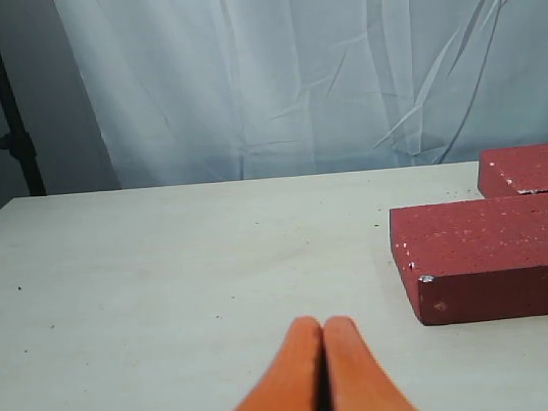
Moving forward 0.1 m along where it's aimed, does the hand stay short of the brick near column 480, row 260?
yes
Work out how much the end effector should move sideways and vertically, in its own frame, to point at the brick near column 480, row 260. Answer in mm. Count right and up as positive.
(+125, -93)
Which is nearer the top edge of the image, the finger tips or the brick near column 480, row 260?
the brick near column 480, row 260
